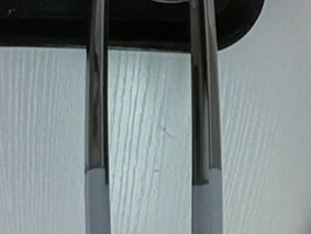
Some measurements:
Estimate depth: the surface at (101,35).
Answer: 9.5cm.
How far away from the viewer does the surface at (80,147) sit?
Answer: 25.8cm.
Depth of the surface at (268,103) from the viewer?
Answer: 25.0cm.
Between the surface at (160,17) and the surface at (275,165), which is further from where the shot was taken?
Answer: The surface at (275,165).
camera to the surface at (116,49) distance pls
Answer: 21.4cm.
